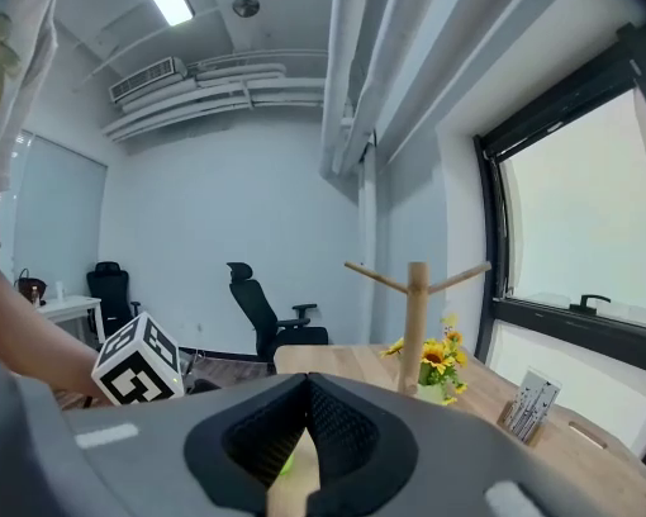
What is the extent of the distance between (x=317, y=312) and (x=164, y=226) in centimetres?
206.7

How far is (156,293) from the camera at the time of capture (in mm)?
1813

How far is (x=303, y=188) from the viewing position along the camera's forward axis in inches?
77.85

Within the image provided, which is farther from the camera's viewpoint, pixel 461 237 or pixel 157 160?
pixel 157 160

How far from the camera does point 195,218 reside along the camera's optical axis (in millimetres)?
1883

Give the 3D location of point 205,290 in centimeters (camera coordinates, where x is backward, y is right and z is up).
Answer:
(-186.1, -128.7, -33.7)

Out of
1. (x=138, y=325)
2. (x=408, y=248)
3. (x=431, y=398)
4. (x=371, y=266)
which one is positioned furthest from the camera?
(x=371, y=266)

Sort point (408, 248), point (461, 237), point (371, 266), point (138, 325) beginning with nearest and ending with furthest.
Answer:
1. point (138, 325)
2. point (461, 237)
3. point (408, 248)
4. point (371, 266)

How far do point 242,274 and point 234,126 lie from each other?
181.5 centimetres

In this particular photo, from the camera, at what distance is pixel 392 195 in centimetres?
154.0

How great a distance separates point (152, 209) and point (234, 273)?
159.0 cm

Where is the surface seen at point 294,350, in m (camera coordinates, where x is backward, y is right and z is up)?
(-0.708, -0.112, -0.369)

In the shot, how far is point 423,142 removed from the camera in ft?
3.234

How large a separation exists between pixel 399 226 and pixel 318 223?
0.846 meters

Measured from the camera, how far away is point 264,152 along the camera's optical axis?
1.965 meters

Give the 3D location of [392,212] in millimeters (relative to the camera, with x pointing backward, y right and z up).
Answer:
(-1544, 568, 386)

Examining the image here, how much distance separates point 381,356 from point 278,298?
1.431 metres

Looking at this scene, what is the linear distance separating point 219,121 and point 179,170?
0.791 metres

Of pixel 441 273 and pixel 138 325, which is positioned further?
pixel 441 273

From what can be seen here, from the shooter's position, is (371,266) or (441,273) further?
(371,266)

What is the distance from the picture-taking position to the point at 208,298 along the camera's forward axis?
6.102 ft

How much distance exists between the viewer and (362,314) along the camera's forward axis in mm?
1450

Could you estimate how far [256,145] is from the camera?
6.441ft
